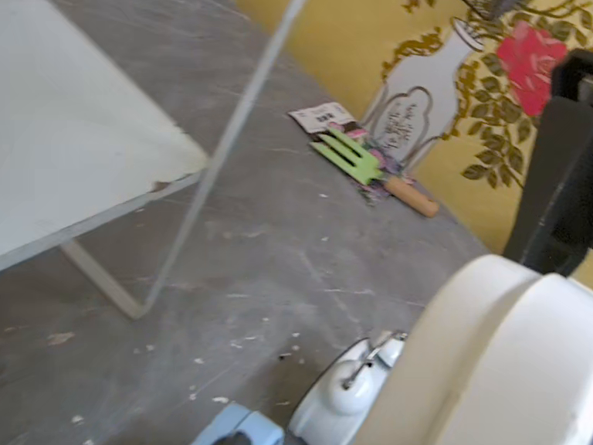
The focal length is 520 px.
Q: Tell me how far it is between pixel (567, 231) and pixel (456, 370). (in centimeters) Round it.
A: approx. 9 cm
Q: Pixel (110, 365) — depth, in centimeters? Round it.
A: approx. 44 cm
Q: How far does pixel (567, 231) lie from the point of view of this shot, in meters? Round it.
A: approx. 0.15 m
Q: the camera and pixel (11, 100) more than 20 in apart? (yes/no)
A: no
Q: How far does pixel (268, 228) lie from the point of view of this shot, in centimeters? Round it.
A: approx. 59 cm
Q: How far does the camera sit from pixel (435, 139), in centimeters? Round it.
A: approx. 82 cm
